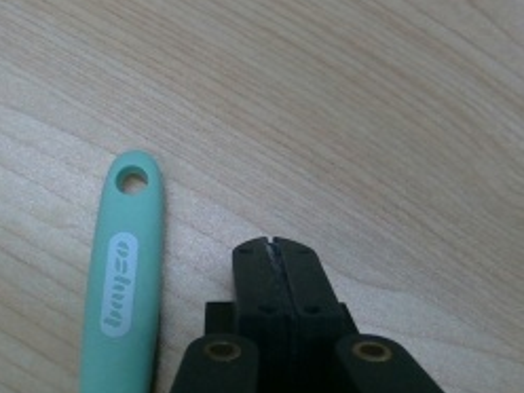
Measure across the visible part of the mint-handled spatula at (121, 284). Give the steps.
Physical size: about 1.7 cm
Edge pixels: (87, 282), (158, 288)
Apparent size = sqrt((158 - 87)^2 + (288 - 282)^2) = 71 px
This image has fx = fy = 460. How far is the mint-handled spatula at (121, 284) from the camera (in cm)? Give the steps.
Distance = focal length * physical size / apparent size = 460 * 1.7 / 71 = 11.0 cm
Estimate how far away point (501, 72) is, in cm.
13.1
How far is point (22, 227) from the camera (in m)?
0.118
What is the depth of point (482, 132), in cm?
12.7
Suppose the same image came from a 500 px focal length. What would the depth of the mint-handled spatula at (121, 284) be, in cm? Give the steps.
Distance = focal length * physical size / apparent size = 500 * 1.7 / 71 = 12.0 cm
